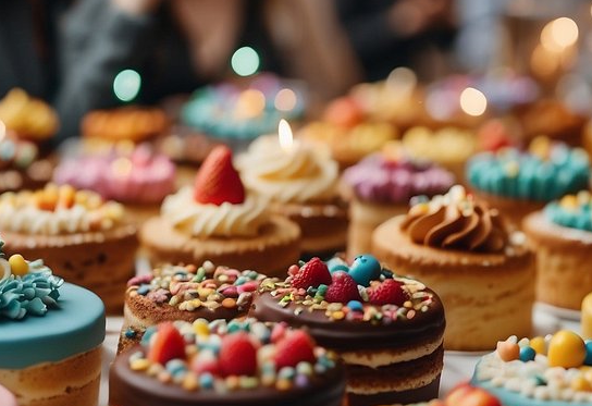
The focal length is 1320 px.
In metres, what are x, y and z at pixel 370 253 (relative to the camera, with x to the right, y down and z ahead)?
(0.16, 0.11, 2.94)

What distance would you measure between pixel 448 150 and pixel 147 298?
1520mm

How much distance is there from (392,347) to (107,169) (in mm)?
1149

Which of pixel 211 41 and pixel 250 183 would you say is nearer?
pixel 250 183

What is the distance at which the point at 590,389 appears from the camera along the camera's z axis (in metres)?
1.92

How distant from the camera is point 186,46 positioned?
15.7ft

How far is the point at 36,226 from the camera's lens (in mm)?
2508

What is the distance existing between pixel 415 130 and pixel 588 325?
5.27 ft

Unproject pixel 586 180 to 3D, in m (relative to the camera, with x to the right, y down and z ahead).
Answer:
(0.68, -0.05, 3.13)

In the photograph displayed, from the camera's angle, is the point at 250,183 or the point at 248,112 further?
the point at 248,112

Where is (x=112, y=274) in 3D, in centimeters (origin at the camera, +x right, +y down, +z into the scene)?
(-36, 14, 258)

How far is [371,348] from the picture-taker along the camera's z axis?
6.73 feet

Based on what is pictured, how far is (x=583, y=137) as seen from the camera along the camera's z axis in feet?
13.8

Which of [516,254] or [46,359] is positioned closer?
[46,359]

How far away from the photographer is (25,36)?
4465 millimetres

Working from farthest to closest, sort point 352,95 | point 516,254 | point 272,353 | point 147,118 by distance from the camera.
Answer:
point 352,95 > point 147,118 > point 516,254 > point 272,353

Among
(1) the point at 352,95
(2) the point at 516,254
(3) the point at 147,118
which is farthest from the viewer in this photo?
(1) the point at 352,95

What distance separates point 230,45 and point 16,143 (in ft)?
6.14

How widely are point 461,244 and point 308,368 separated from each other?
77 cm

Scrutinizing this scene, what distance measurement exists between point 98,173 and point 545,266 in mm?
1013

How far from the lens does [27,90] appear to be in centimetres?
447

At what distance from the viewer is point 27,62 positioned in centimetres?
446

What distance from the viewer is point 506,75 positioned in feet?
15.7
